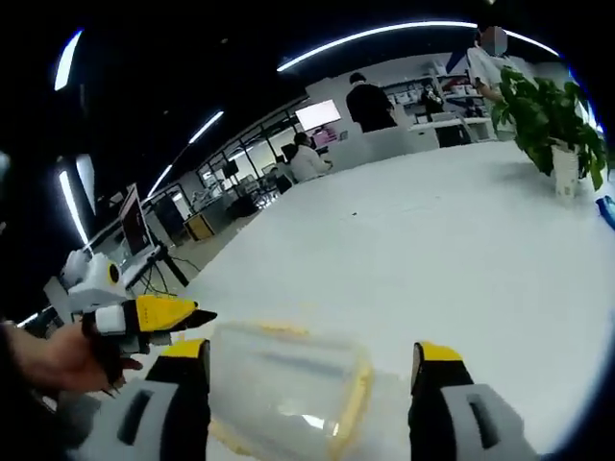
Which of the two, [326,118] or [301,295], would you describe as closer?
[301,295]

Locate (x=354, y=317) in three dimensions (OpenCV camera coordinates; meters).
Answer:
(0.056, 0.087, 0.233)

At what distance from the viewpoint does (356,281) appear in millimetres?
287

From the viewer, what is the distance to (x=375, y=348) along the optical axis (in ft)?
0.61

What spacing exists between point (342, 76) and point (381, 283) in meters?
5.18

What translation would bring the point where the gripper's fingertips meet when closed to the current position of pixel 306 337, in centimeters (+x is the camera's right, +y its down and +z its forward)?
(-1.5, 6.0, 10.9)

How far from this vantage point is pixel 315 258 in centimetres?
38.8

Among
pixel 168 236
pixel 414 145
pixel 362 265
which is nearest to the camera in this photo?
pixel 362 265

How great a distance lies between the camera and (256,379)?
202mm

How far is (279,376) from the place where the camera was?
0.20 m

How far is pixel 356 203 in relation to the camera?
549mm

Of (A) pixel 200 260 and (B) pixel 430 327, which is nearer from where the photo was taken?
(B) pixel 430 327

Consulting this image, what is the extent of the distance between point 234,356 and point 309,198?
67.0 cm

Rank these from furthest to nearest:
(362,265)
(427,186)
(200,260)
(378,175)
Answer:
(200,260) > (378,175) > (427,186) > (362,265)

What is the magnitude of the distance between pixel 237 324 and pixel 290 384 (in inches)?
6.31

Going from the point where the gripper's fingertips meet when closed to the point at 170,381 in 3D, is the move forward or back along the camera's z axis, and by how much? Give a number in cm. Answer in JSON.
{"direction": "back", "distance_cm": 7.0}

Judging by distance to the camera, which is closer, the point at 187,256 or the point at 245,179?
the point at 187,256

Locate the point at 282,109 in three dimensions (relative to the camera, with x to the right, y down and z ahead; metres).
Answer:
(-0.712, -3.650, 4.491)

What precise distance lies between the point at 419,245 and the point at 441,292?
0.11 metres

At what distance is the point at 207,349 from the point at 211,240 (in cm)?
448.8

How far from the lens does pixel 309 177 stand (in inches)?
92.65

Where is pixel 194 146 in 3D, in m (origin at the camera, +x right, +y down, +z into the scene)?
(-3.238, -2.836, 4.571)

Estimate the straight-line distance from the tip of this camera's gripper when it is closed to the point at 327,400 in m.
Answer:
0.10

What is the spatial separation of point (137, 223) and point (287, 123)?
5180 millimetres

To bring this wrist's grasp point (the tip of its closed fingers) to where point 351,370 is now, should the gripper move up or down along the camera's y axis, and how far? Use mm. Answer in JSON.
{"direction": "down", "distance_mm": 71}

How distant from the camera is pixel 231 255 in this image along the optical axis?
2.004ft

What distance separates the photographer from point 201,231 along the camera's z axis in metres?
4.23
